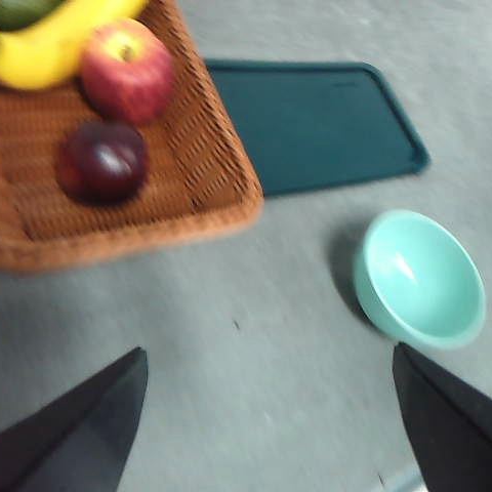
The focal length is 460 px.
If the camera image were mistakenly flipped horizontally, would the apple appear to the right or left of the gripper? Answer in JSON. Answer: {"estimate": "right"}
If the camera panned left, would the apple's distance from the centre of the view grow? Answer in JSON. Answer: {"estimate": "no"}
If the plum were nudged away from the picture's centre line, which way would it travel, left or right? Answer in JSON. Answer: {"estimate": "left"}
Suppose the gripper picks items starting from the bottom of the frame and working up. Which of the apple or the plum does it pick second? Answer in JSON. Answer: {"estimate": "the apple"}
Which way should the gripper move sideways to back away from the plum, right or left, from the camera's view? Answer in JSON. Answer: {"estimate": "right"}
